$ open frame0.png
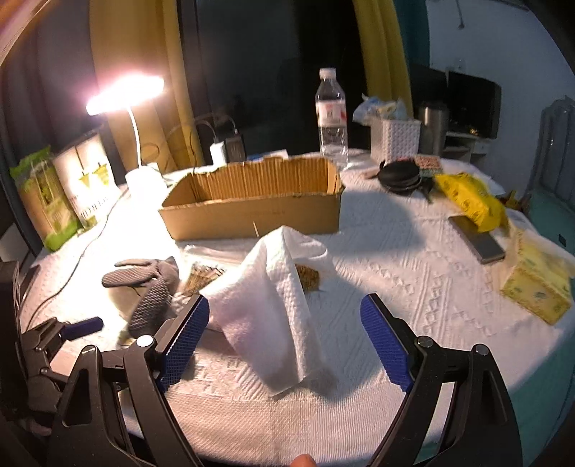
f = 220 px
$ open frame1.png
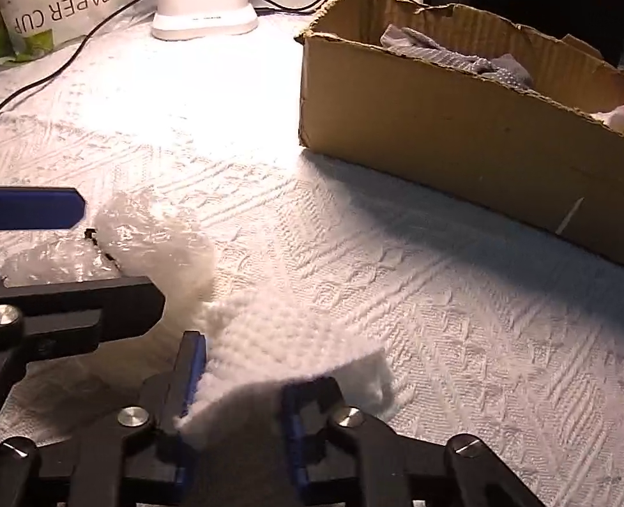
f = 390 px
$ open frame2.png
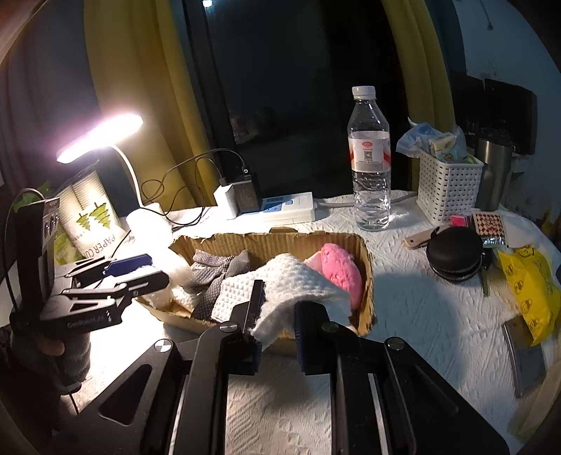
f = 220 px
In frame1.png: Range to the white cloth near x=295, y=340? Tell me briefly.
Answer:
Its depth is about 0.101 metres.
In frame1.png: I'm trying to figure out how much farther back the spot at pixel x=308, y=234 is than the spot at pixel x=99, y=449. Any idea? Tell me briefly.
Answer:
About 0.107 metres.
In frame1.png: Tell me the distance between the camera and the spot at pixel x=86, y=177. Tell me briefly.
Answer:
Its depth is about 0.181 metres.
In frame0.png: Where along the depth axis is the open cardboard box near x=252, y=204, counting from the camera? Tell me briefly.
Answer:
The open cardboard box near x=252, y=204 sits about 0.268 metres away.
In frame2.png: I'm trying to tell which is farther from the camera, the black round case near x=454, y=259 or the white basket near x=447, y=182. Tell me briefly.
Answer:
The white basket is further.
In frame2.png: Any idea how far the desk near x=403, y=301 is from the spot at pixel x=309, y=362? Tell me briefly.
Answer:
About 0.205 metres apart.
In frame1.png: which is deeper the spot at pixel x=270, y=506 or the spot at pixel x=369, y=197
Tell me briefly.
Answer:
The spot at pixel x=369, y=197 lies farther out.
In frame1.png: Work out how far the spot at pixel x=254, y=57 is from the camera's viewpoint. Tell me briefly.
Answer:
Close to 0.282 metres.
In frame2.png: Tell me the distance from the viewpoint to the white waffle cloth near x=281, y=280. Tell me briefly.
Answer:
Close to 0.116 metres.
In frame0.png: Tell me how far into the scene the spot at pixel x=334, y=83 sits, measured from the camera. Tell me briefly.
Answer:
0.358 metres.
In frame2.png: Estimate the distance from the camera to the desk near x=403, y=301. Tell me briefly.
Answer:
I'd say 0.213 metres.
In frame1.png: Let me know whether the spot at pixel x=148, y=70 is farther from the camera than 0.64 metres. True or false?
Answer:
false
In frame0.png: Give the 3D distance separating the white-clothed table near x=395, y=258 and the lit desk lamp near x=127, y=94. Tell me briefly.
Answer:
That's roughly 0.506 metres.
